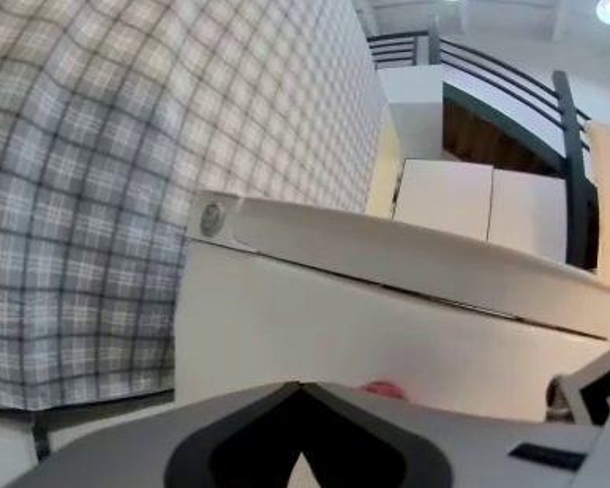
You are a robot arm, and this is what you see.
Prompt: Could you estimate how far the surface at (x=338, y=93) is from the camera? Reply in plain English.
Response: The distance from the camera to the surface at (x=338, y=93) is 95.6 cm.

Prompt: The surface at (x=403, y=130) closer than the surface at (x=331, y=364)?
Response: no

Prompt: What depth does the camera see the surface at (x=160, y=199) at? Reply in plain English.
Response: The surface at (x=160, y=199) has a depth from the camera of 40.4 cm.

Prompt: Which sits in front relative to the camera, the surface at (x=218, y=65) or the surface at (x=154, y=165)? Reply in plain English.
Response: Of the surface at (x=218, y=65) and the surface at (x=154, y=165), the camera is closer to the surface at (x=154, y=165).

Prompt: Depth reading at the surface at (x=334, y=172)? Reply in plain English.
Response: From the viewpoint of this photo, the surface at (x=334, y=172) is 103.4 cm away.

